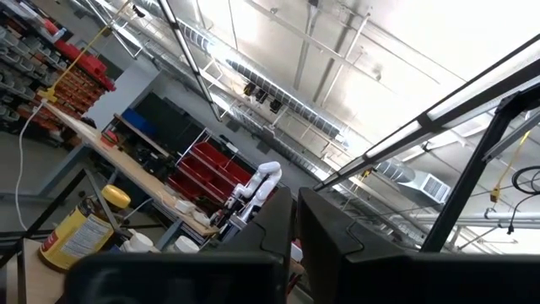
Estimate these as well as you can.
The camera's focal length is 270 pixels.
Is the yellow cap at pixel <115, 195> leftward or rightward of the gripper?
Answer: left
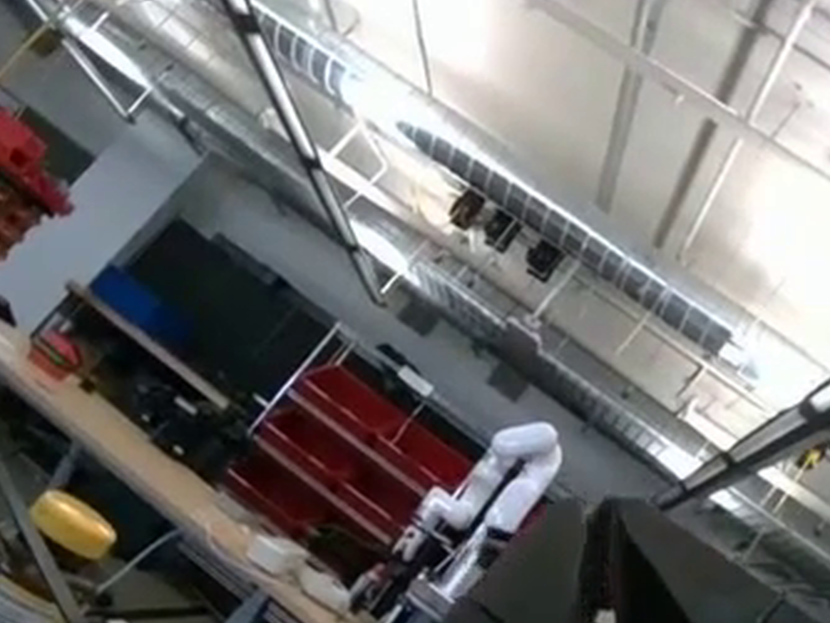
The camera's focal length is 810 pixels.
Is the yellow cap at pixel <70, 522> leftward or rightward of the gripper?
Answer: left
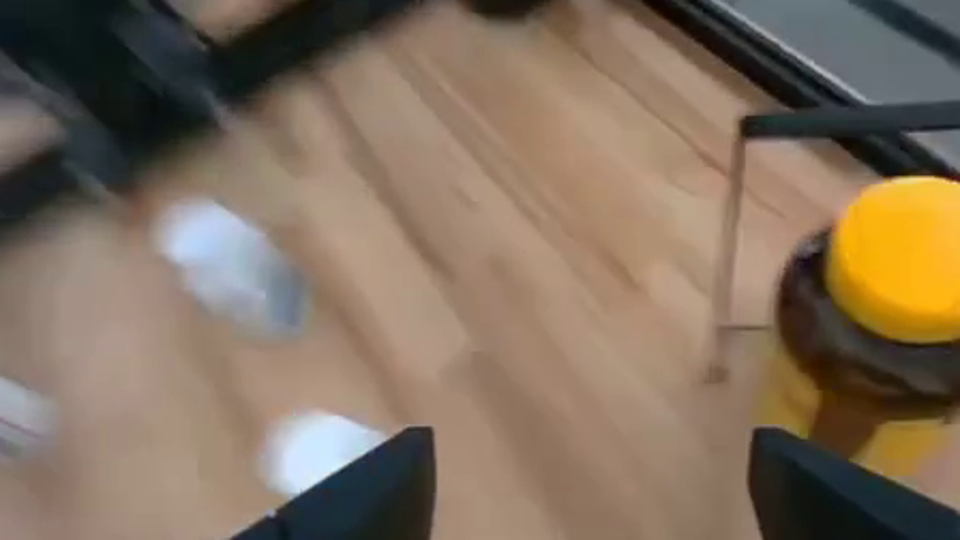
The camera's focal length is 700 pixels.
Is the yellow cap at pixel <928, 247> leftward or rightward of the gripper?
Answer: right
